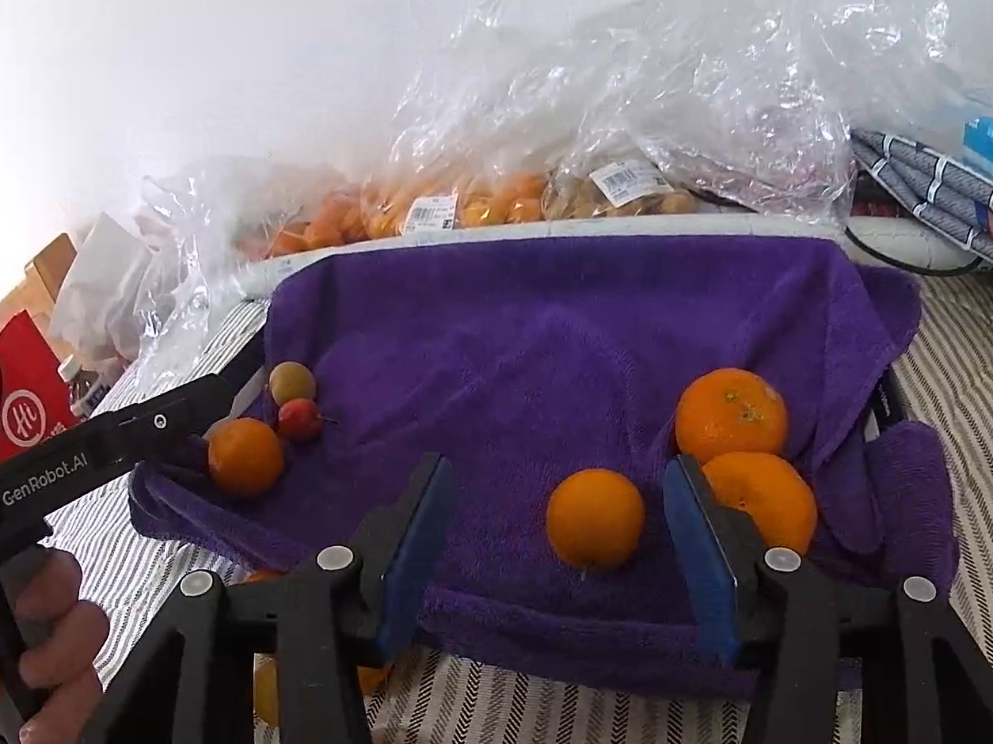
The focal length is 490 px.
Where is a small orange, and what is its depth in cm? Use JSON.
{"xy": [595, 518], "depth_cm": 14.0}
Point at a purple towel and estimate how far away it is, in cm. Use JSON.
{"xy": [549, 339], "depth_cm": 25.1}
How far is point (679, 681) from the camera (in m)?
0.10
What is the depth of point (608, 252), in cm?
26.6
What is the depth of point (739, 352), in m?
0.21
